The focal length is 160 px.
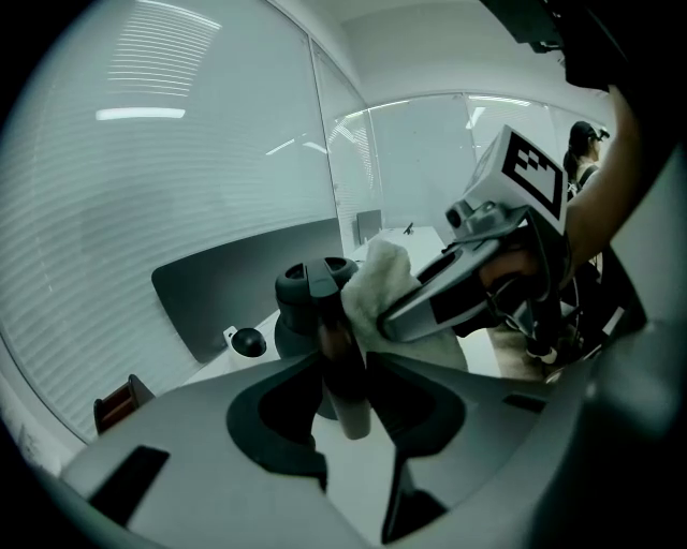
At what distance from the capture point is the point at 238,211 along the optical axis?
0.413m

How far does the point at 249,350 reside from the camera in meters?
0.248

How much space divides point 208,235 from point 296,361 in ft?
1.458

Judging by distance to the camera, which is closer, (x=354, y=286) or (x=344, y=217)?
(x=354, y=286)

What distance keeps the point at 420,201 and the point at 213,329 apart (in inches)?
81.98

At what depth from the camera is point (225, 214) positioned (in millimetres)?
379

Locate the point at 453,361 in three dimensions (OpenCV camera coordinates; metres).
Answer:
(0.085, 0.068, 0.103)

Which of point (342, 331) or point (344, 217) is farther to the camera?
point (344, 217)

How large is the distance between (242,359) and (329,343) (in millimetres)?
236

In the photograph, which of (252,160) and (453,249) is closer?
(453,249)

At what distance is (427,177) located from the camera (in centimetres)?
157.3

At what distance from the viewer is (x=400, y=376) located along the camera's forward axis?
65 mm

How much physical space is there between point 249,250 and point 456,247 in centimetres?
46.4

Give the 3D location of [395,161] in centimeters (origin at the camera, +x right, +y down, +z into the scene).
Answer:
(62.3, -136.2, 166.0)

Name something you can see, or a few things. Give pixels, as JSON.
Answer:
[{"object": "lid", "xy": [312, 282]}]

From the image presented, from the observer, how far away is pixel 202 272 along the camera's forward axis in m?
0.298

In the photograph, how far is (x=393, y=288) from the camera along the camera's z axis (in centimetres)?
11.4

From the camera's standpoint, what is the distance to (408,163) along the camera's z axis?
1609 mm
